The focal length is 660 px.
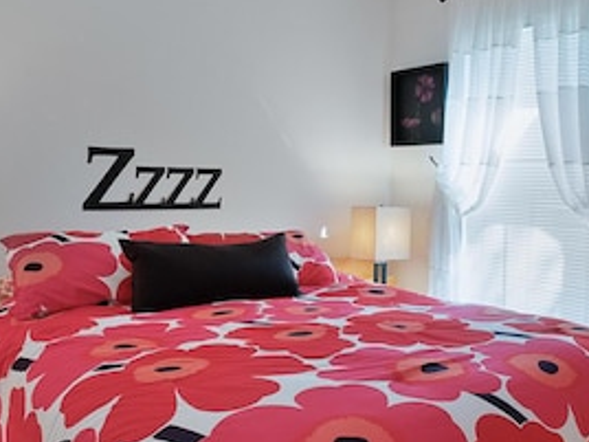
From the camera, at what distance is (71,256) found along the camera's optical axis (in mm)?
2664

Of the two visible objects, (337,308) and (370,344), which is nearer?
(370,344)

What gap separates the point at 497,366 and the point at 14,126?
236 centimetres

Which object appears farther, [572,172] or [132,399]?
[572,172]

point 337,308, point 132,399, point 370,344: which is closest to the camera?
point 132,399

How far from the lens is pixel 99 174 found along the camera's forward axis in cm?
323

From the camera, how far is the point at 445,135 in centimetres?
369

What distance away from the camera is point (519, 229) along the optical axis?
332 cm

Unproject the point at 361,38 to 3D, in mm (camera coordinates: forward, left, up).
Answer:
(4033, -436, 1141)

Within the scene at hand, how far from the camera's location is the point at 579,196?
2.93 m

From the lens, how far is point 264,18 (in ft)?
12.0

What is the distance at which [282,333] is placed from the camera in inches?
82.5

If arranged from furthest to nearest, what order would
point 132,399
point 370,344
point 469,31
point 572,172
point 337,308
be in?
1. point 469,31
2. point 572,172
3. point 337,308
4. point 370,344
5. point 132,399

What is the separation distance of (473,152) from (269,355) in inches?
83.9

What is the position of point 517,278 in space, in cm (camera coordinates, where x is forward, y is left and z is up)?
(334, -118, -30)

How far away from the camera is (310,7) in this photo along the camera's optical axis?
12.6 feet

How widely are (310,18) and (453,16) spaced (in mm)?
834

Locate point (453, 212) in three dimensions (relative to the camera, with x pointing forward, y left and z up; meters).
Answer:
(3.66, -0.92, 0.05)

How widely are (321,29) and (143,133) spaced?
49.5 inches

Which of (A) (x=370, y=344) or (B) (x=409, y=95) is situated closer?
(A) (x=370, y=344)

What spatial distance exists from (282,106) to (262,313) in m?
1.66

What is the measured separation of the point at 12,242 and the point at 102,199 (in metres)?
0.56

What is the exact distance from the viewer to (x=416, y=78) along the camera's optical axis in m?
3.95
